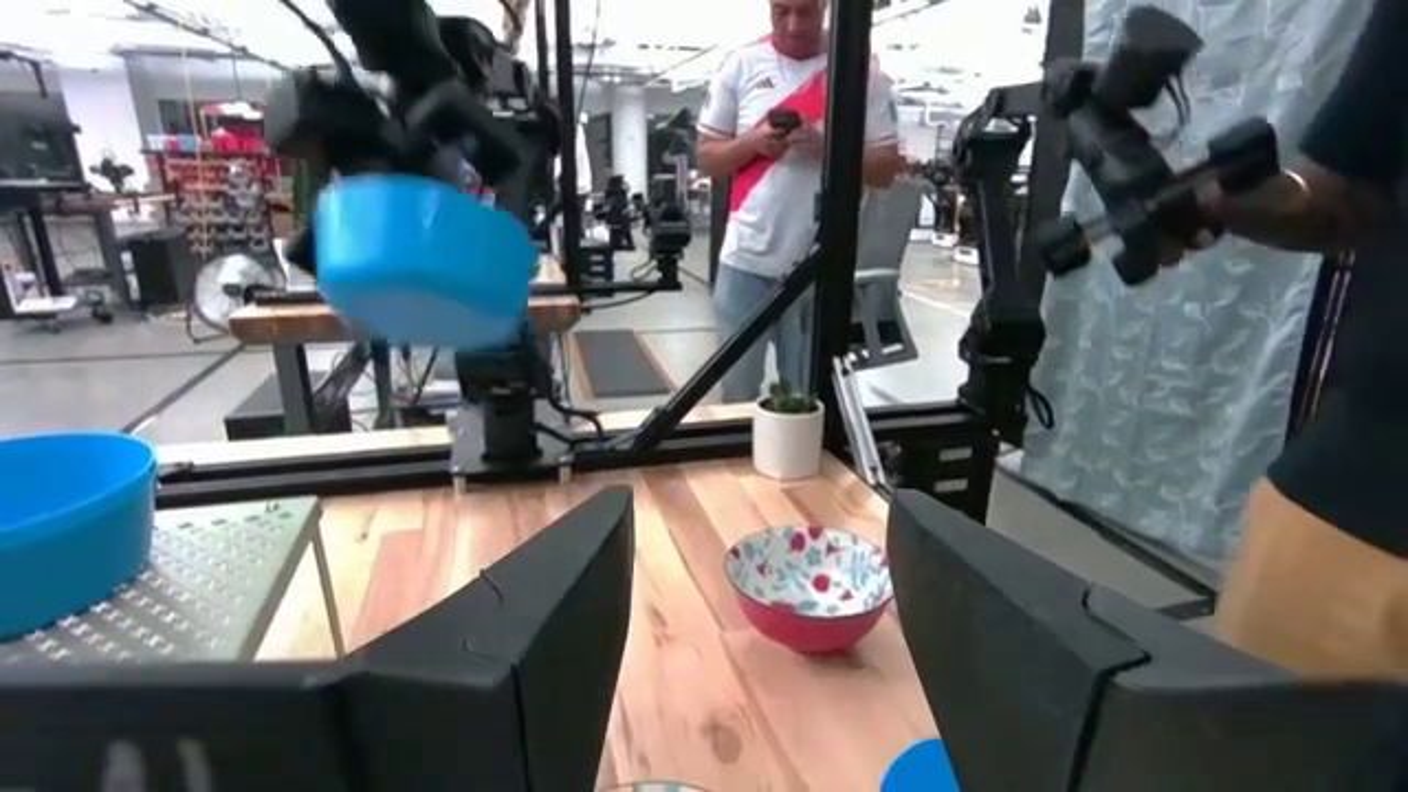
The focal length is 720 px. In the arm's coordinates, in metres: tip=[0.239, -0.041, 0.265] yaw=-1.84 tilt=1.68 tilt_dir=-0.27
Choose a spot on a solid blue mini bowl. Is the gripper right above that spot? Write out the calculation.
Solid blue mini bowl: pixel (75, 476)
Spot straight below the gripper: below the picture
Offset right in the picture ≈ -0.332 m
Offset up in the picture ≈ 0.233 m
Picture right, in the arm's axes = (cos(yaw), sin(yaw)) = (cos(-1.84), sin(-1.84)) = (-0.266, -0.964)
Picture up, in the arm's axes = (-sin(yaw), cos(yaw)) = (0.964, -0.266)
Move = offset right · picture right + offset up · picture up = -0.332 · (-0.266, -0.964) + 0.233 · (0.964, -0.266) = (0.313, 0.258) m
New position = tip + move = (0.239, -0.041) + (0.313, 0.258) = (0.552, 0.217) m
Distance to move = √(0.313² + 0.258²) = 0.406 m
Lined up (within 0.02 m)? 0.406 ≥ 0.02, so no
